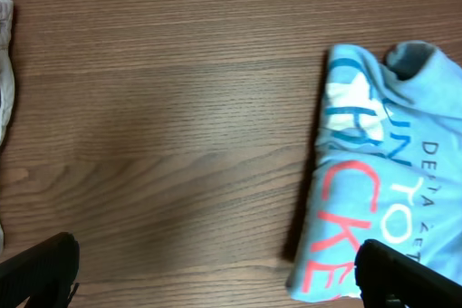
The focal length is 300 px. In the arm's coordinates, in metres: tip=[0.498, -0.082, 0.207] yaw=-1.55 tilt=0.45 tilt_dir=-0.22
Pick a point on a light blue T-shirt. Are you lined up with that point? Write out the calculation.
Light blue T-shirt: at (410, 154)
Going straight down, the gripper lands at: (195, 174)
Error right in the picture ≈ 0.213 m
Error up in the picture ≈ 0.024 m
Picture right, in the arm's axes = (cos(yaw), sin(yaw)) = (cos(-1.55), sin(-1.55)) = (0.021, -1.000)
Picture up, in the arm's axes = (-sin(yaw), cos(yaw)) = (1.000, 0.021)
Move = error right × picture right + error up × picture up = 0.213 × (0.021, -1.000) + 0.024 × (1.000, 0.021) = (0.028, -0.212) m
Goal = tip + move = (0.498, -0.082) + (0.028, -0.212) = (0.526, -0.294) m
Distance to move = √(0.028² + (-0.212)²) = 0.214 m
Lined up (within 0.02 m)? 0.214 ≥ 0.02, so no
